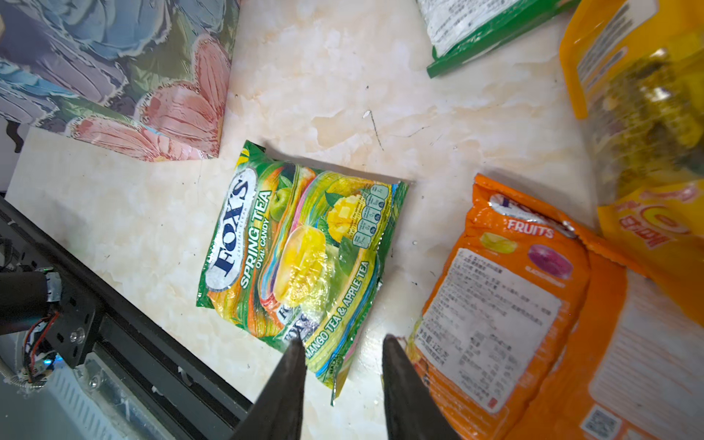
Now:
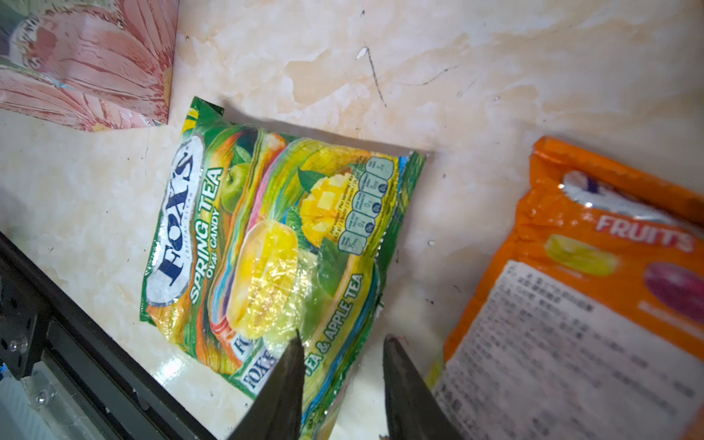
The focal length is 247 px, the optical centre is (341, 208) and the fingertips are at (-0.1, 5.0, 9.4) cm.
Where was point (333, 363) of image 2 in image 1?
[348, 324]
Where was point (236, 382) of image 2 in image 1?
[278, 342]
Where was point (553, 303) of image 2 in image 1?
[482, 270]
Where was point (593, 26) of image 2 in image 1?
[510, 106]
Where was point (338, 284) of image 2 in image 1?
[352, 267]
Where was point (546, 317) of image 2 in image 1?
[478, 279]
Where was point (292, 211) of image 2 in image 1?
[321, 219]
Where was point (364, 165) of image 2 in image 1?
[369, 189]
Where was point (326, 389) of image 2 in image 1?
[343, 343]
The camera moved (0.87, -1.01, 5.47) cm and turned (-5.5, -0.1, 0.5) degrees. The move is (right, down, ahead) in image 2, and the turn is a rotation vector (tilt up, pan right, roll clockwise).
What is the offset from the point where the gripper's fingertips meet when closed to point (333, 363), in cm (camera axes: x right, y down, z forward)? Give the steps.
In image 1: (348, 324)
Lens distortion: small
Without the rotation = (348, 324) rotated by (5.5, 0.1, -0.5) degrees = (349, 296)
Parallax in y = 296 − 363 = -67 px
Pixels from centre = 296 − 208 = 88 px
Depth = (focal length × move down − pixels from centre × move ahead) / parallax = (247 × (-1.01) − 88 × 5.47) / (-67) = (-249.47 − 481.36) / (-67) = -730.83 / (-67) = 10.9 cm
Right of the camera ≈ -0.3 cm
Down from the camera ≈ 6.4 cm
From the fingertips = (right, down, depth) − fingertips = (-0.3, 6.4, 10.9) − (-0.1, 5.0, 9.4) = (-0.2, 1.4, 1.5) cm
Would the fingertips close on that exact spot? no
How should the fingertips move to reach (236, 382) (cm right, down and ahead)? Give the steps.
In image 1: (278, 342)
Lens distortion: small
Without the rotation = (278, 342) rotated by (5.5, 0.1, -0.5) degrees = (282, 313)
Parallax in y = 313 − 382 = -69 px
Pixels from centre = 313 − 208 = 105 px
Depth = (focal length × move down − pixels from centre × move ahead) / parallax = (247 × (-1.01) − 105 × 5.47) / (-69) = (-249.47 − 574.35) / (-69) = -823.82 / (-69) = 11.9 cm
Right of the camera ≈ -5.1 cm
Down from the camera ≈ 7.9 cm
From the fingertips = (right, down, depth) − fingertips = (-5.1, 7.9, 11.9) − (-0.1, 5.0, 9.4) = (-5.0, 2.9, 2.5) cm
Would the fingertips close on that exact spot? no
